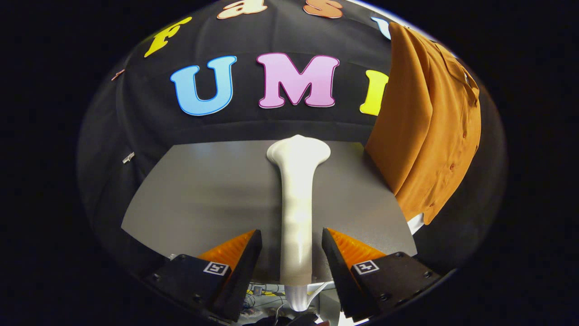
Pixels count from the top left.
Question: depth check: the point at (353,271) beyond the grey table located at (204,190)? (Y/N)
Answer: N

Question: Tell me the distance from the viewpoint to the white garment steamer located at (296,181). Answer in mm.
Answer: About 199 mm

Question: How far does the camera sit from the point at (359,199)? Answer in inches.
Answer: About 8.7 in

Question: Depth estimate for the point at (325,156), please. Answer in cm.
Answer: About 28.3 cm

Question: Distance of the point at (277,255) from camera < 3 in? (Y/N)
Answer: N

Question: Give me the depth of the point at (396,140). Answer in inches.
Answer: About 8.0 in

